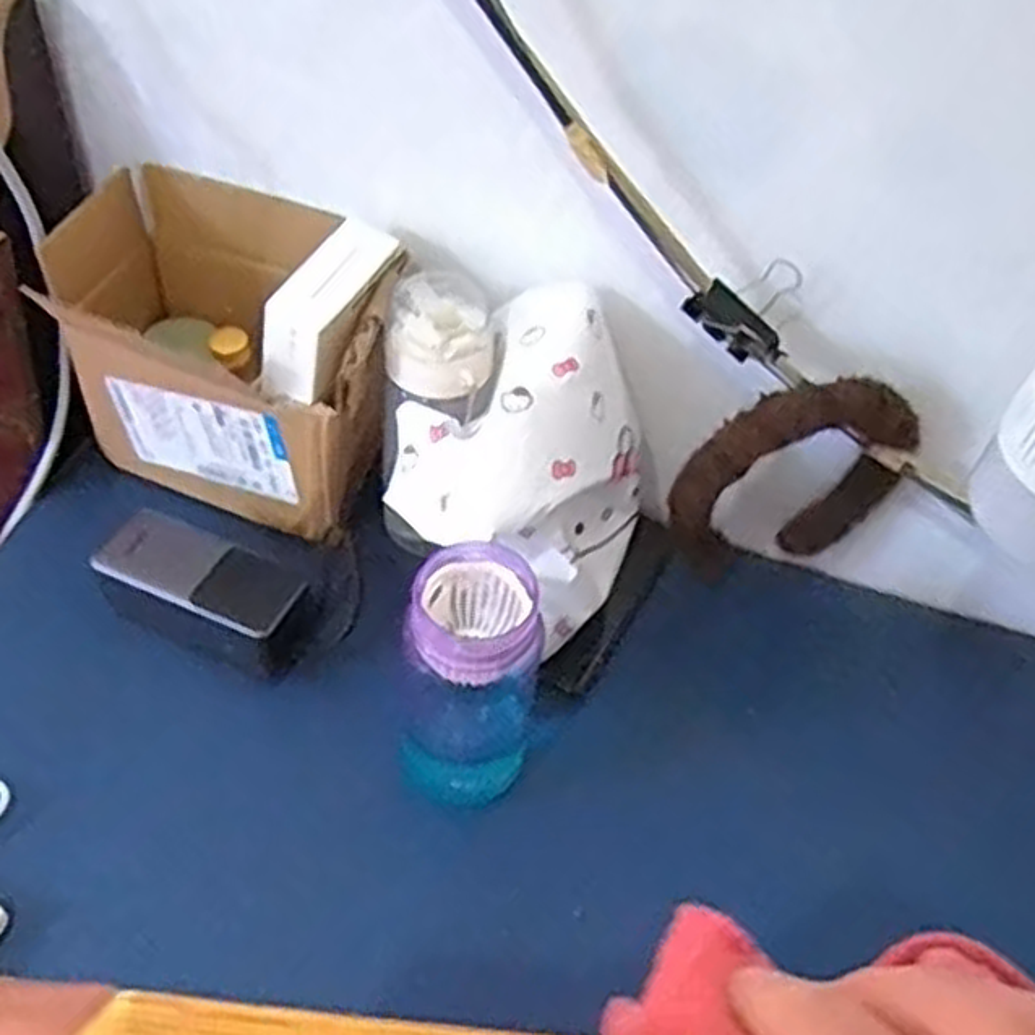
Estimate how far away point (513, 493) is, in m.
0.575
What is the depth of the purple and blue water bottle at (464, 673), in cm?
59.0
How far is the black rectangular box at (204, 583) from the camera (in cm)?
67.2
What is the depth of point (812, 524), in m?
0.640
